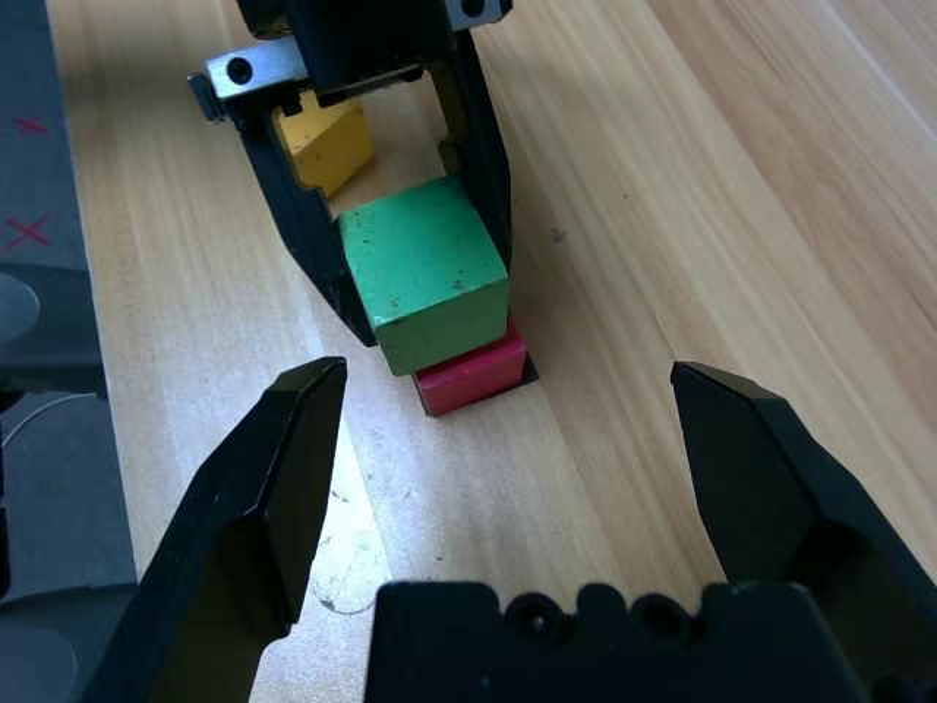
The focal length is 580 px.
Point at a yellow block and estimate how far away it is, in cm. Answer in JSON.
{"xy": [330, 147], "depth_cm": 26.1}
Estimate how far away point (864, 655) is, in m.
0.074
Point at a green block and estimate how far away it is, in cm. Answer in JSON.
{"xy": [428, 270], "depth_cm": 17.3}
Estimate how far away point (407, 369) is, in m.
0.195
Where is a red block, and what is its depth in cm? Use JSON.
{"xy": [466, 380], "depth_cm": 21.3}
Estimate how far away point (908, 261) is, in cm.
25.7
